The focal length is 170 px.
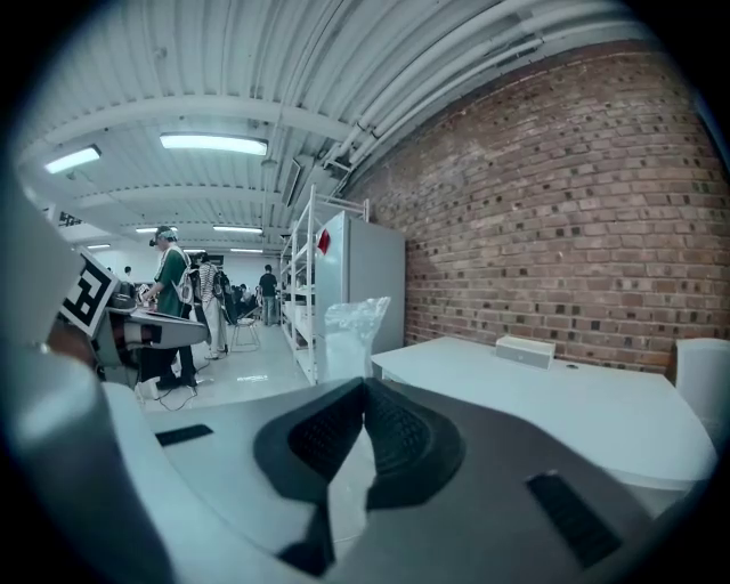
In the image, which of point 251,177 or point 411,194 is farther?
point 251,177

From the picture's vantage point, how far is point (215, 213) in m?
3.293

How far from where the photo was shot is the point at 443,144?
1.016m

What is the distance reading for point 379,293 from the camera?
116.7 centimetres

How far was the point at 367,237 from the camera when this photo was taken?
1.096 m

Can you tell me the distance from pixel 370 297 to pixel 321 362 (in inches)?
27.28

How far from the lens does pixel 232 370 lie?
186.7 centimetres

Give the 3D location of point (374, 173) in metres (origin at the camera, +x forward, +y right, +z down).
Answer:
(1.785, 0.102, -1.395)

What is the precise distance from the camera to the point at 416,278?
1.296m

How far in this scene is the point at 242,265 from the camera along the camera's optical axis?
14.143 ft

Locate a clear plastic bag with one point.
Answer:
(351,332)

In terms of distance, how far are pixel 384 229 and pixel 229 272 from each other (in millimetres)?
4988

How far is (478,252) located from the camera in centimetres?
89.2

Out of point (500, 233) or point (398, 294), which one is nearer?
point (500, 233)

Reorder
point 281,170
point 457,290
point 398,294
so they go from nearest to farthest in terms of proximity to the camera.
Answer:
point 457,290, point 398,294, point 281,170

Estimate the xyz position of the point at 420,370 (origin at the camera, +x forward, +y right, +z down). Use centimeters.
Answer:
(64.0, 21.7, 31.0)

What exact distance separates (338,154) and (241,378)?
288.6cm

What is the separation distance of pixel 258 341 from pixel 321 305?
8.683ft
